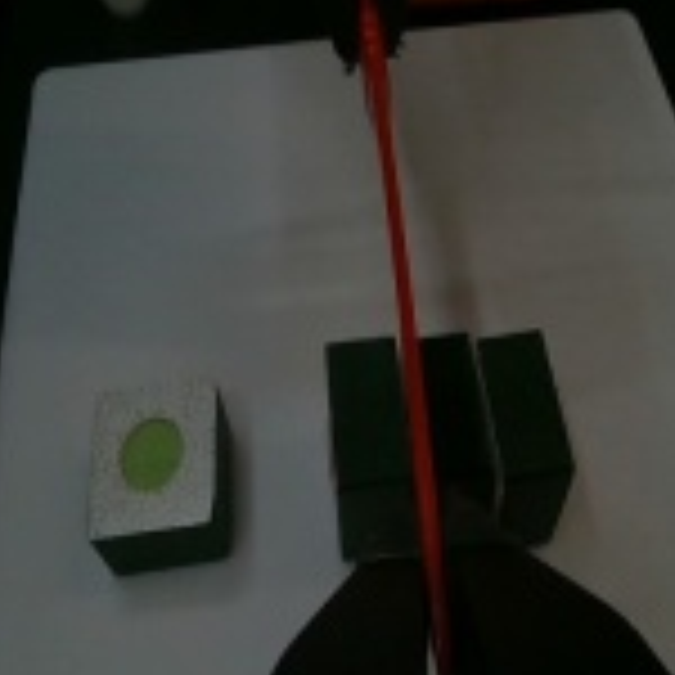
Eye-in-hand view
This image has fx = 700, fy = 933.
**Question:** How much more remote from the camera is point [51, 47] than the dark sushi roll at pixel [483, 443]? No need to be exact. Use a full sentence.
**Answer:** Taking the dark sushi roll at pixel [483, 443] as the reference, point [51, 47] is farther away by 166 millimeters.

**Question:** So how far is point [51, 47] from the dark sushi roll at pixel [483, 443]? No need to be exact. Use a full sentence.
**Answer:** The 3D distance between point [51, 47] and the dark sushi roll at pixel [483, 443] comes to 275 millimeters.

**Question:** Need to know the nearer one: point [416, 47] or point [218, 582]. Use a full sentence.
**Answer:** Checking point [416, 47] against point [218, 582], the one with less depth is point [218, 582].

**Question:** Point [510, 168] closer than point [2, 425]?
**Answer:** Nope

**Question:** In the actual world, point [416, 47] is how far from point [218, 582]? No need to be exact. Tell me briefly.
**Answer:** The distance separating point [416, 47] and point [218, 582] is roughly 218 millimeters.

